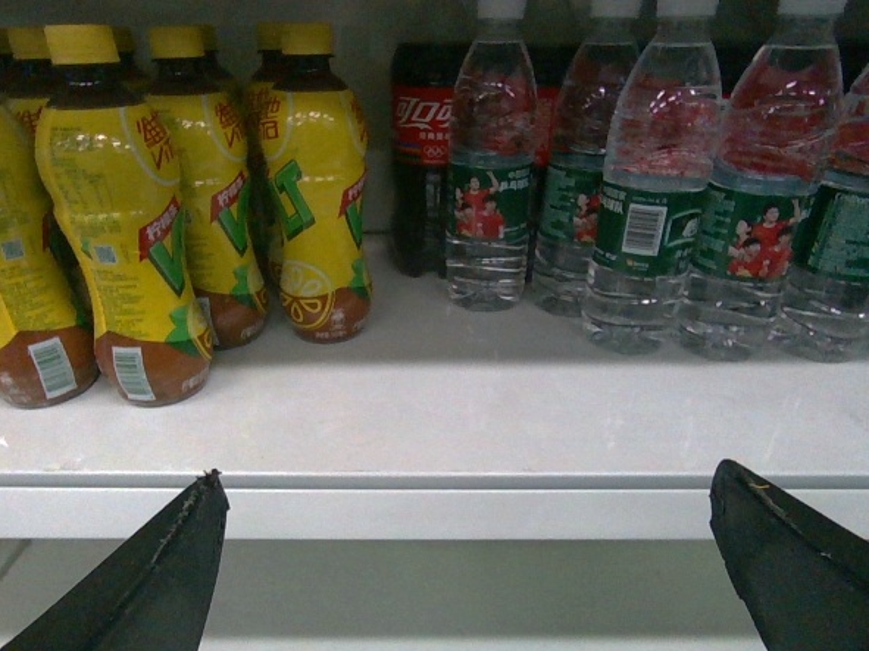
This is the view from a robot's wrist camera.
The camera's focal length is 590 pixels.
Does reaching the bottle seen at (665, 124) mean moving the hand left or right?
right
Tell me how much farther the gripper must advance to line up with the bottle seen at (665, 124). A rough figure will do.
Estimated 297mm.
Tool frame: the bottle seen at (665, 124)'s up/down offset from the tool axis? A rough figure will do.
Estimate: 16mm up.
